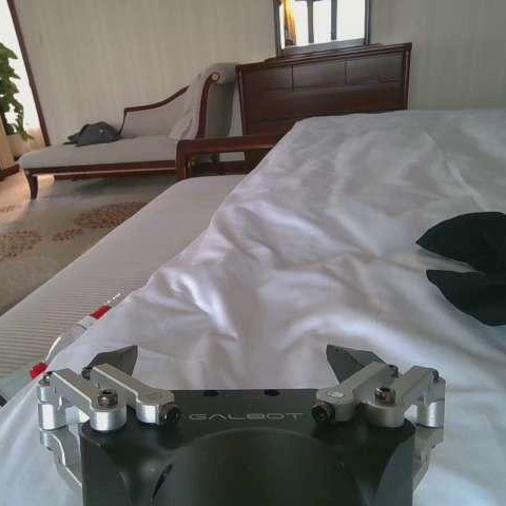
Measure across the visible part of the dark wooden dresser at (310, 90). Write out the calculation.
Real span ≈ 112.4 cm
Opposite edges: (242, 100), (408, 78)
Span in the image = √((408 − 242)² + (100 − 78)²) = 167 px
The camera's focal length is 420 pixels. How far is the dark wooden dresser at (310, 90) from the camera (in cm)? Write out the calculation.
Depth = focal length × real span ÷ span in the image = 420 × 112.4 ÷ 167 = 282.7 cm
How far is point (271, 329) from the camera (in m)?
0.368
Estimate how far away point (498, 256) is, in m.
0.364
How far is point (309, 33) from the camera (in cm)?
313.9
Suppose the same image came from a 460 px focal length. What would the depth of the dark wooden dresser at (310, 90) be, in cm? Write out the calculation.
Depth = focal length × real span ÷ span in the image = 460 × 112.4 ÷ 167 = 309.6 cm
